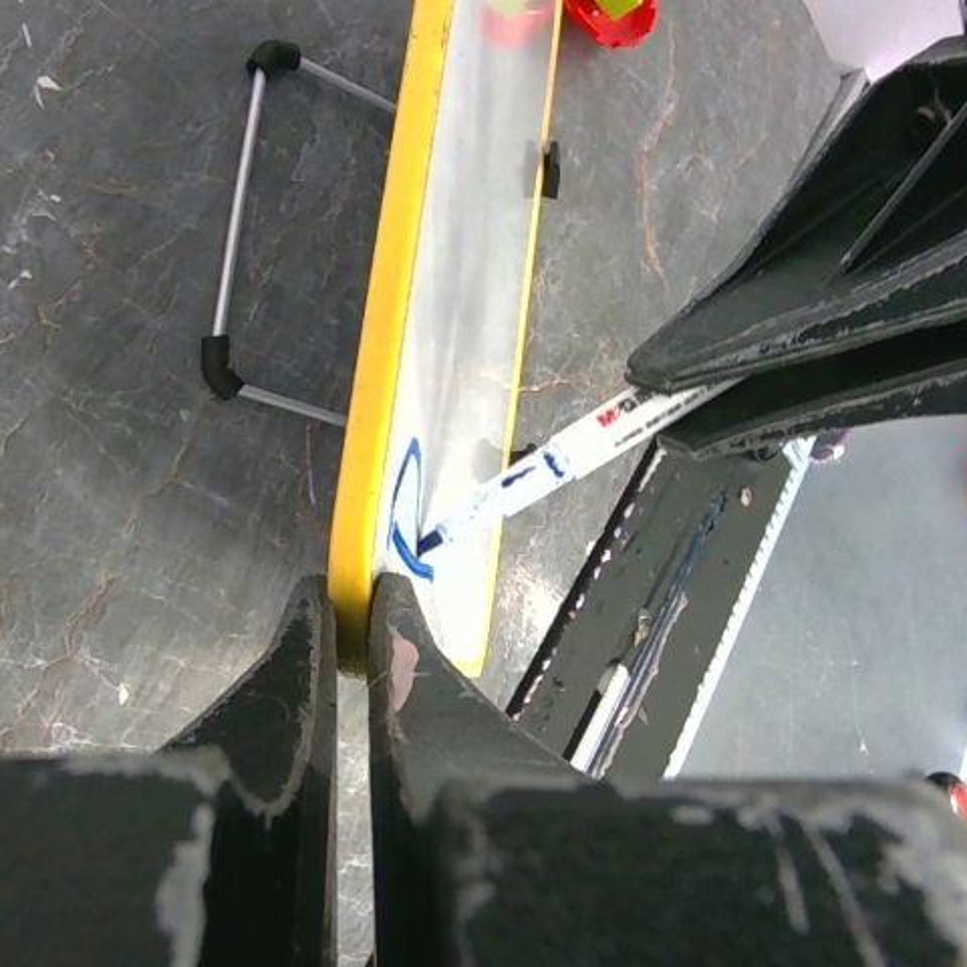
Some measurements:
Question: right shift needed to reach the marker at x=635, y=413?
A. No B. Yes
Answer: B. Yes

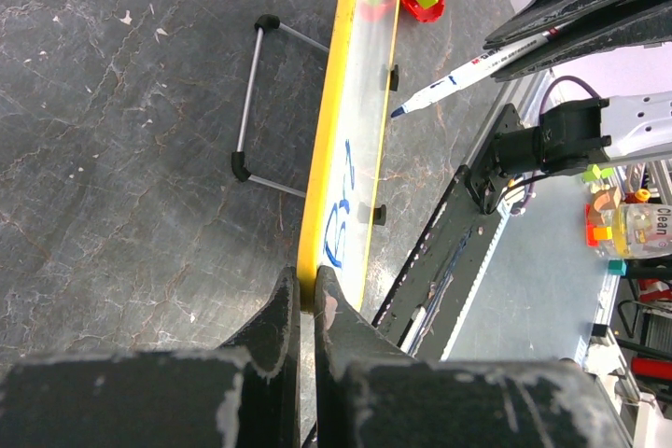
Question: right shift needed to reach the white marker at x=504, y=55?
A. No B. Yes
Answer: B. Yes

